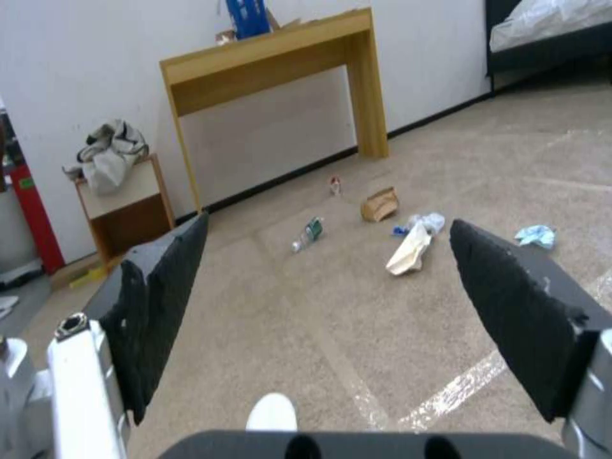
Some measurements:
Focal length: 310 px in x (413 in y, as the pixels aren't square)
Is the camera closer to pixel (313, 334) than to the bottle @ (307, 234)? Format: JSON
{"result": true}
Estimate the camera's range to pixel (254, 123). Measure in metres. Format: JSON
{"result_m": 2.394}
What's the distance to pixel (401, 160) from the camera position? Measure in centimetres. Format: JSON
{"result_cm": 208.7}
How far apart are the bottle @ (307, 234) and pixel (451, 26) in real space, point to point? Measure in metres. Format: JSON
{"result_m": 2.414}
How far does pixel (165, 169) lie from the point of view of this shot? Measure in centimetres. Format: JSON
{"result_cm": 220.0}
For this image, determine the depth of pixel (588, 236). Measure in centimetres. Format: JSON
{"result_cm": 88.5}
